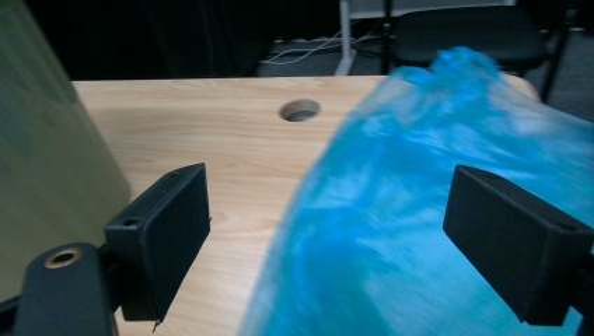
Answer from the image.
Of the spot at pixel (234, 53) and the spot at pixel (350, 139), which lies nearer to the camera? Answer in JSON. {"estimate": "spot at pixel (350, 139)"}
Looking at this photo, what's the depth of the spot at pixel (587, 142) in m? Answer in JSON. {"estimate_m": 0.251}
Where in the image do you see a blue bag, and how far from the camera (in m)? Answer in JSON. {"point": [433, 210], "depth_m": 0.221}
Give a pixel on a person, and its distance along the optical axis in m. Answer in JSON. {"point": null, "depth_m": null}
